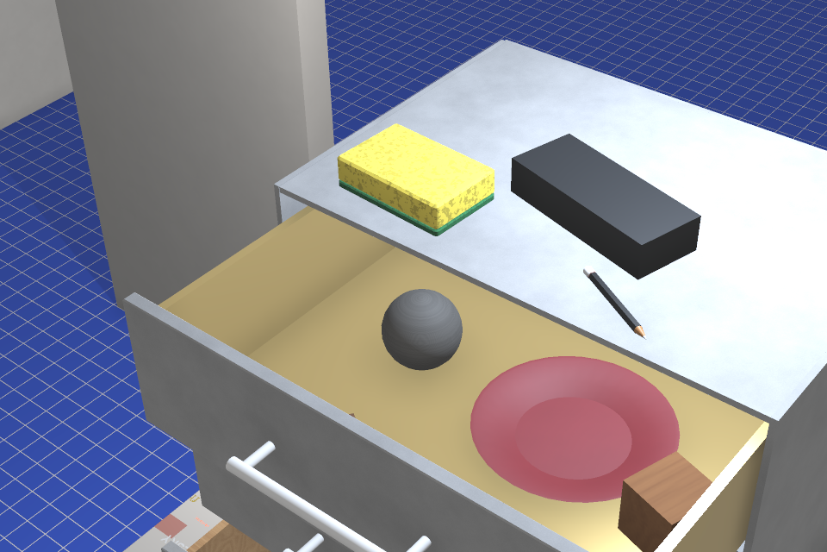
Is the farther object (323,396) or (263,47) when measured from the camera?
(263,47)

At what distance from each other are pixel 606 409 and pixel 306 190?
300 millimetres

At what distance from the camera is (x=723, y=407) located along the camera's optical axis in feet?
3.40

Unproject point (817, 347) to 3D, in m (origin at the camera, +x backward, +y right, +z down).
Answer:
(-0.895, 0.278, 0.049)

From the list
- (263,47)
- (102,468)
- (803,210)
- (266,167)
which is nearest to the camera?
(803,210)

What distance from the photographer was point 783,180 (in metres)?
1.06

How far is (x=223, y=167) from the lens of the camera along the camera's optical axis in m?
2.54

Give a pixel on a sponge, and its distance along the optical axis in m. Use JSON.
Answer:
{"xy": [416, 178], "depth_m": 1.017}

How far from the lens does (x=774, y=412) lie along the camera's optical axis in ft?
2.77

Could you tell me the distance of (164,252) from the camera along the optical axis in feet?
9.36

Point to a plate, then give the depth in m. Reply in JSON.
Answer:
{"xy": [572, 427], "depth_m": 1.017}

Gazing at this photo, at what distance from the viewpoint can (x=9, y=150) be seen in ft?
12.14

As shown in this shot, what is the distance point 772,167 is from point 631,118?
0.13m

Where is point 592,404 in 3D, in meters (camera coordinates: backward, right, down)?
(-1.037, 0.143, 0.103)

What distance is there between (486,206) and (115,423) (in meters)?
1.94

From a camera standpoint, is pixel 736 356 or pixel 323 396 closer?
pixel 736 356

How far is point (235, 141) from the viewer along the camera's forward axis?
2474 millimetres

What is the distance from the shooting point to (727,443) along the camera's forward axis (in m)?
1.01

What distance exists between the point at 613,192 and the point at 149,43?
5.535 feet
